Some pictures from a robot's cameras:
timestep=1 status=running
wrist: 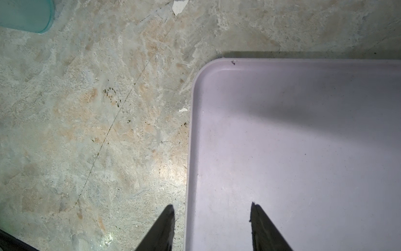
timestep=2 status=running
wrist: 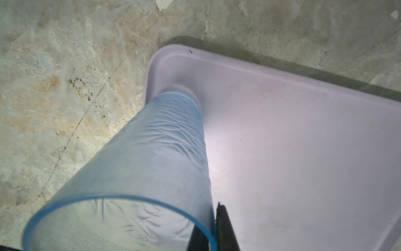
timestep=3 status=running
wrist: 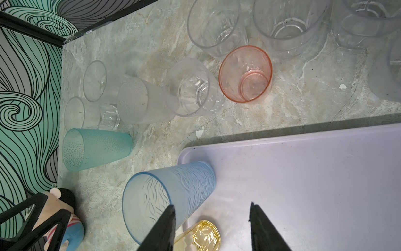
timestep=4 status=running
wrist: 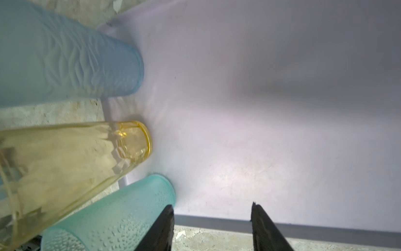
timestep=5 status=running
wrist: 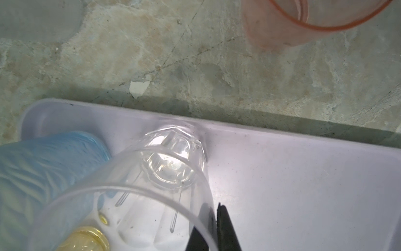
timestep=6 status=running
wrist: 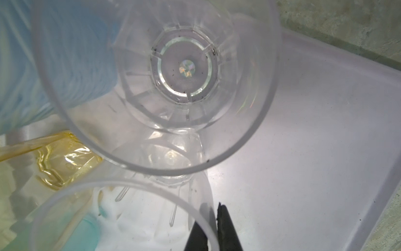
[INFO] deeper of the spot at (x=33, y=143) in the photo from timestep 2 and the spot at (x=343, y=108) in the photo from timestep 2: spot at (x=33, y=143) in the photo from timestep 2
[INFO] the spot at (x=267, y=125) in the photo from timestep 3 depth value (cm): 27.1
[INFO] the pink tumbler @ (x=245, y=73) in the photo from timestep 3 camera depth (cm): 28.7
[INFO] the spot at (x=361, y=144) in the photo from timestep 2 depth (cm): 19.6
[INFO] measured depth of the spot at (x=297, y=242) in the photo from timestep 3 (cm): 24.4
